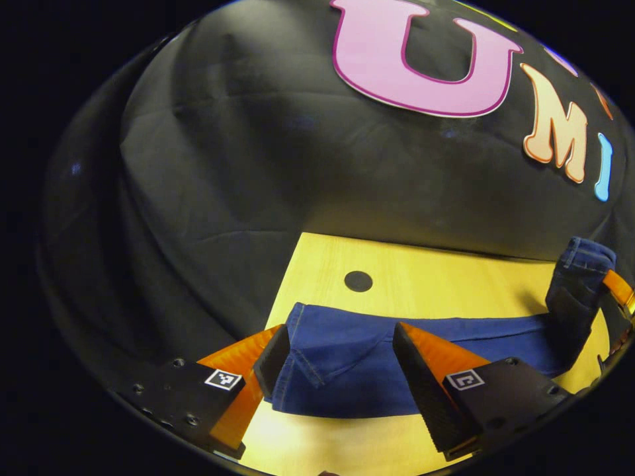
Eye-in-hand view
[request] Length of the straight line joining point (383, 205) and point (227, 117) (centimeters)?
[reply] 30.6 cm
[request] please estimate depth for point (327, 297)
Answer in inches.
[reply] 12.5 in
